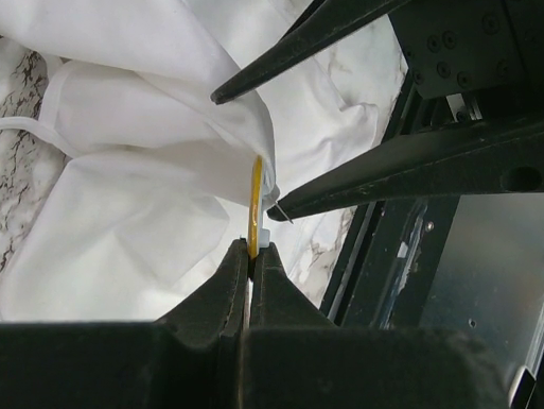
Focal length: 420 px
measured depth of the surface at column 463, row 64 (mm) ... 141
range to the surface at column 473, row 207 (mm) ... 491
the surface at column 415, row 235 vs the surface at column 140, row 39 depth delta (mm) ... 273
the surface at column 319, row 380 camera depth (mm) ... 32
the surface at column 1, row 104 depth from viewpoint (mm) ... 191
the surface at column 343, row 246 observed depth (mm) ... 360
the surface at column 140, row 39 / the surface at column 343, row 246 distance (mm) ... 255
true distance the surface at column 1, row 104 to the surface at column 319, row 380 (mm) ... 214
